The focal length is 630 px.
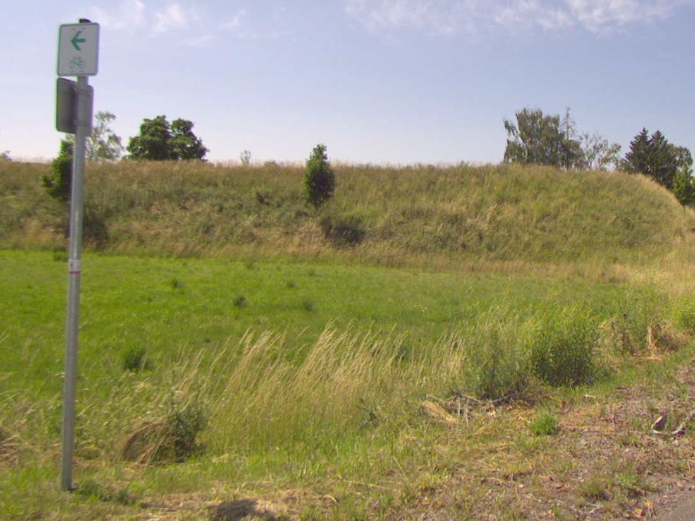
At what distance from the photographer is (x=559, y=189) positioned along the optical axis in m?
44.7

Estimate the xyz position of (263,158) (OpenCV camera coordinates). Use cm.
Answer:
(-613, -734, 4748)

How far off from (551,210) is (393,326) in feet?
93.7

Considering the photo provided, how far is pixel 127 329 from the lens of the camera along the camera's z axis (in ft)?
54.8

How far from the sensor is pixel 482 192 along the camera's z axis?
43347mm

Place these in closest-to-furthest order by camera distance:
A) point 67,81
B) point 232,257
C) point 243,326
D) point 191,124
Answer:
point 67,81
point 243,326
point 232,257
point 191,124

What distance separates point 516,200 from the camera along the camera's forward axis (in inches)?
1699

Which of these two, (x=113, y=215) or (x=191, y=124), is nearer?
(x=113, y=215)

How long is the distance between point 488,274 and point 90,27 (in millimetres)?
31319

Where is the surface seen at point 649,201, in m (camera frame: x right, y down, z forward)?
(25.69, -4.74, 50.66)

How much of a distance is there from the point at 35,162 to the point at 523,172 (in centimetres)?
3626

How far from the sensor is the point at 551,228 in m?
40.8

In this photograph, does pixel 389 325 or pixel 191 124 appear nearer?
pixel 389 325

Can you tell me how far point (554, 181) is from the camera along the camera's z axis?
45761 millimetres

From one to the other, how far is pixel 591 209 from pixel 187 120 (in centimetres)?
4143

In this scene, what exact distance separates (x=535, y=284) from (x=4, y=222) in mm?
33255

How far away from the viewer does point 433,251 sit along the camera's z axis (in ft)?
126

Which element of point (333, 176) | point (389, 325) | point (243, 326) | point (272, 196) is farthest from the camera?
point (272, 196)

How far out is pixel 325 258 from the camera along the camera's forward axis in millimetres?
37966

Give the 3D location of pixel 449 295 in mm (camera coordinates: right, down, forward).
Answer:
(3879, 1289, 23624)

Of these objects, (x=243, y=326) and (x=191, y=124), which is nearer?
(x=243, y=326)

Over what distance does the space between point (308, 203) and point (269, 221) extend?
10.2 ft

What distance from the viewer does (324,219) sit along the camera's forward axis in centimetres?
4143
